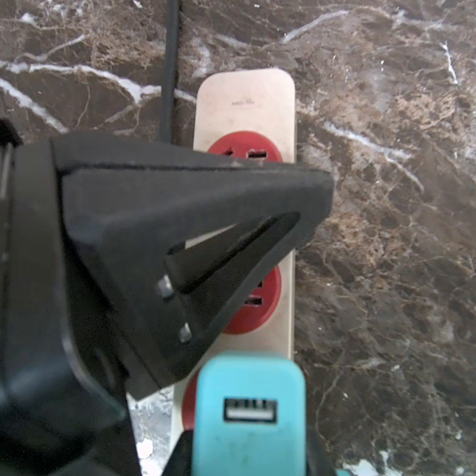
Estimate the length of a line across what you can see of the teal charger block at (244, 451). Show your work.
Actual size ~ 2.5 cm
Endpoints: (193, 451), (305, 451)
Apparent size = 305 - 193 = 112 px
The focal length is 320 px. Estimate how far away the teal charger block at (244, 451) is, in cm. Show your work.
Depth = focal length * actual size / apparent size = 320 * 2.5 / 112 = 7.1 cm
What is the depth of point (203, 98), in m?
0.147
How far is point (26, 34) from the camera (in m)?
0.196
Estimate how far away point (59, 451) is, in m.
0.052
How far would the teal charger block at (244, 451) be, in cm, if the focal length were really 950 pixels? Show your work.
Depth = focal length * actual size / apparent size = 950 * 2.5 / 112 = 21.2 cm
